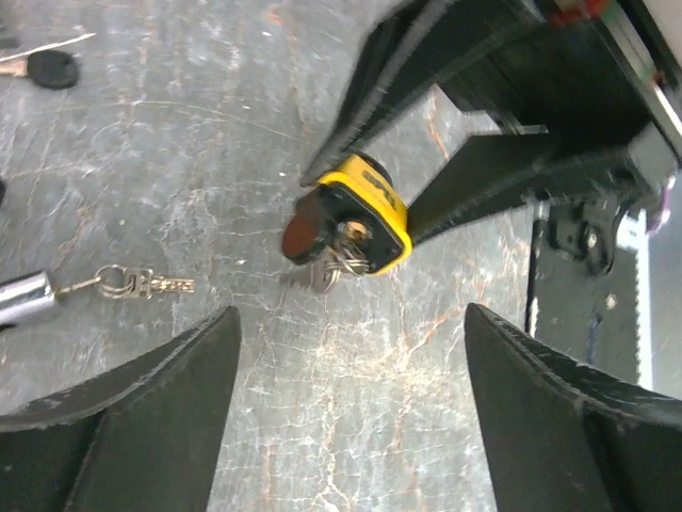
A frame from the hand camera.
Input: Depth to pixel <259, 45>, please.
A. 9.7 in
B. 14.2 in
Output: B.
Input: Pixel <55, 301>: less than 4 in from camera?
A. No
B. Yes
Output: A.
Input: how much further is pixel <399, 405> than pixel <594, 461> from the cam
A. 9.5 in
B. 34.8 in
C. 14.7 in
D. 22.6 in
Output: A.
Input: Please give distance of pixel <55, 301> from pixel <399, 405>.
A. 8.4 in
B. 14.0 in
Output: A.
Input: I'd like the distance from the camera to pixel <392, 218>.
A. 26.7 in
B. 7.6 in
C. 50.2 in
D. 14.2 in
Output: B.
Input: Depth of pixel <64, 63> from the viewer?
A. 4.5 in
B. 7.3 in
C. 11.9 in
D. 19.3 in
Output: C.
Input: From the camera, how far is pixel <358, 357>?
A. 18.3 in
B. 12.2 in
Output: B.
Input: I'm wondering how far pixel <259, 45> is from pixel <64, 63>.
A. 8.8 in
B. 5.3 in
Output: B.
